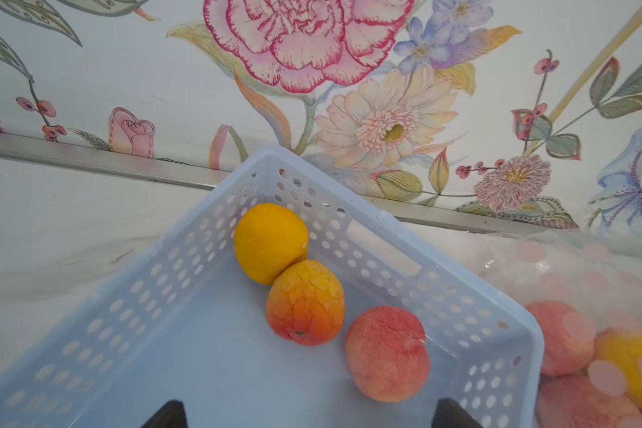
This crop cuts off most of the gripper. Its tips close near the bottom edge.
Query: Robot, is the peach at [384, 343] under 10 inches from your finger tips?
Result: yep
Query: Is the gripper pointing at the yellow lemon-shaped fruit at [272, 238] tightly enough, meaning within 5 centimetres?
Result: yep
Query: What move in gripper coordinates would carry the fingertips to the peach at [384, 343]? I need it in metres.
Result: right: 0.052 metres, then down: 0.065 metres, then forward: 0.100 metres
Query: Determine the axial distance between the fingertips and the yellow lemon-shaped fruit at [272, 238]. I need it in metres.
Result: 0.146 metres
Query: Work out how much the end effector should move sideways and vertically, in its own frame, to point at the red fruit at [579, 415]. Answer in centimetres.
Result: right: 20.7 centimetres, then down: 12.3 centimetres
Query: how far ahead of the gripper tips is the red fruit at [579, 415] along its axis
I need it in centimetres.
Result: 8.8 centimetres
